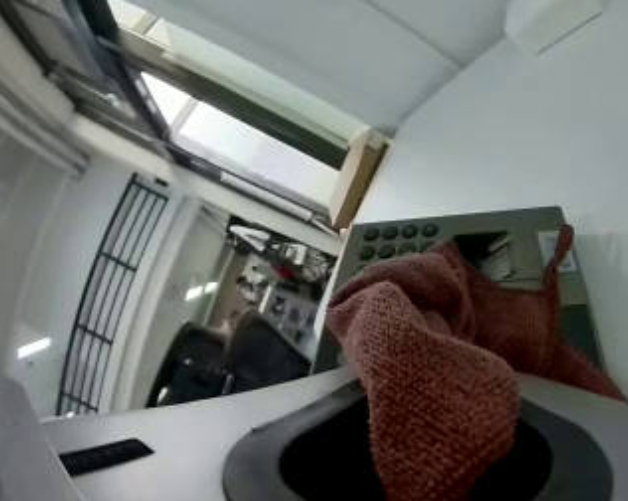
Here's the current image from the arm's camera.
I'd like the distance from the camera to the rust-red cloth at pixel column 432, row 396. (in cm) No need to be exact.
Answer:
7 centimeters
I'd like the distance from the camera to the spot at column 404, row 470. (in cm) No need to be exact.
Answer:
6 centimeters
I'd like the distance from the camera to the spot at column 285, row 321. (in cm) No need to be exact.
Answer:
378 centimeters
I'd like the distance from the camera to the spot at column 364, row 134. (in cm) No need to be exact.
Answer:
85 centimeters
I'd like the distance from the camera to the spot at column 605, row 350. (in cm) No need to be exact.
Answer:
10 centimeters
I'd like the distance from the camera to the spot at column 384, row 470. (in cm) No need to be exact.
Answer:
7 centimeters
